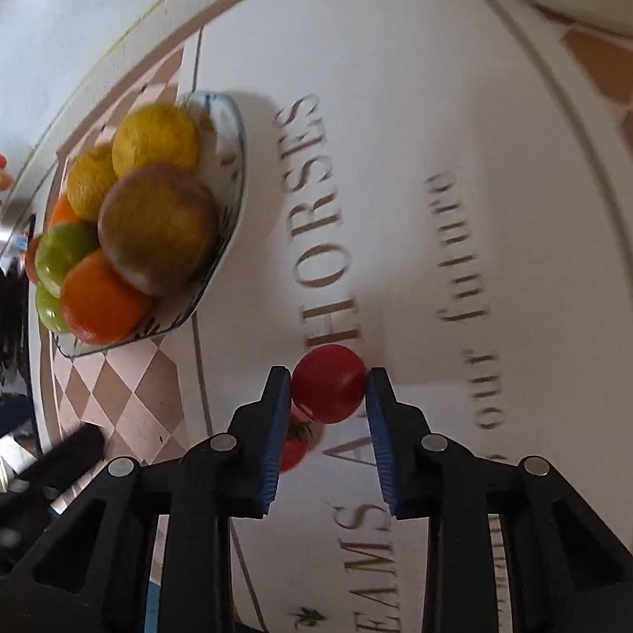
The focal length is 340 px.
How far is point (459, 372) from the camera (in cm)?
12.8
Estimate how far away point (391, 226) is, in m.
0.15
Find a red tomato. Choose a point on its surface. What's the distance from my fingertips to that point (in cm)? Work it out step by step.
Where the fingertips would meet: pixel (329, 384), depth: about 12.9 cm
Red tomato: pixel (330, 374), depth: about 11.9 cm
Ahead = object depth - fingertip depth = 11.9 - 12.9 = -1.0 cm
Right of the fingertips: about 0.0 cm
Down from the fingertips: about -0.6 cm
Total distance = sqrt(ahead^2 + right^2 + down^2) = sqrt((-1.0)^2 + 0.0^2 + (-0.6)^2) = 1.2 cm
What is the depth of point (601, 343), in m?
0.10
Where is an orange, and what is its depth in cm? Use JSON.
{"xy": [102, 309], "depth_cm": 15.4}
